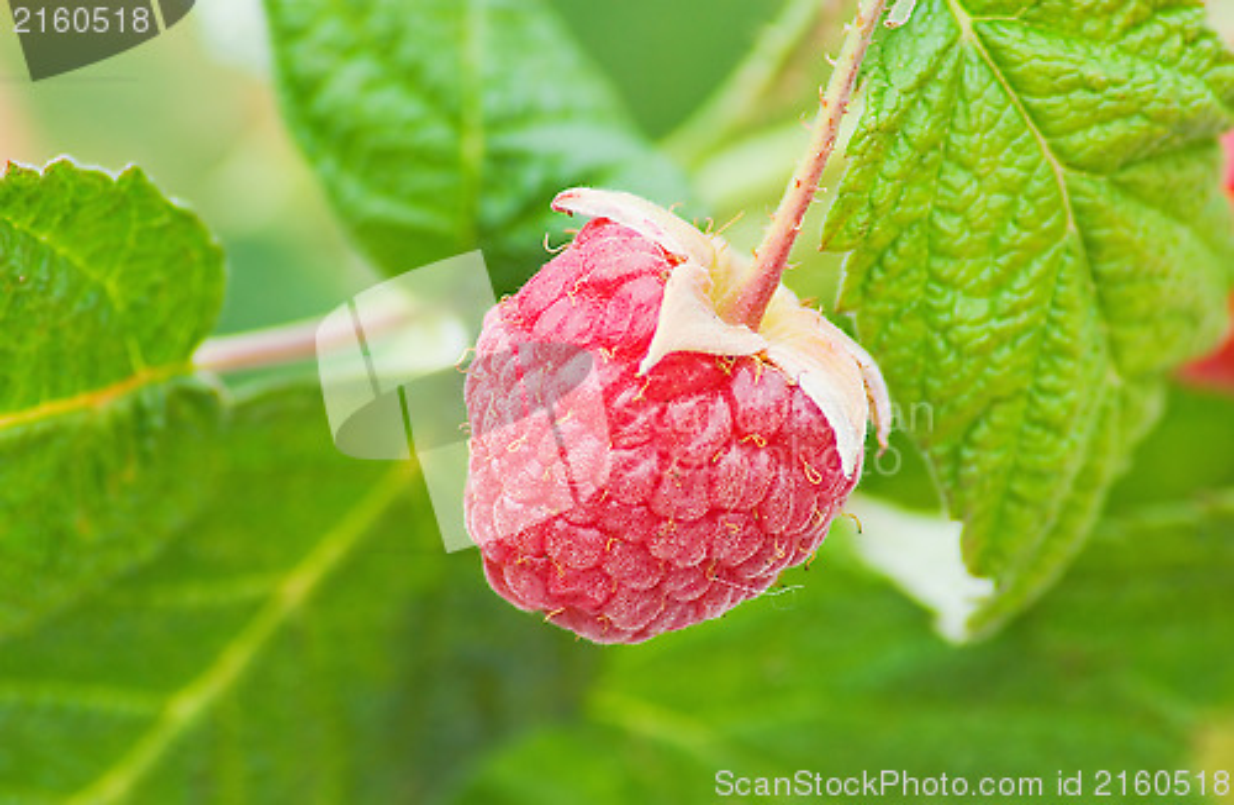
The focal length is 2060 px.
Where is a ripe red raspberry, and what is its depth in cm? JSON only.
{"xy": [655, 433], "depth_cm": 10.2}
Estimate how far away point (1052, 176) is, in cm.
11.4
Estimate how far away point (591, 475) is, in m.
0.103
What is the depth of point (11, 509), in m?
0.127
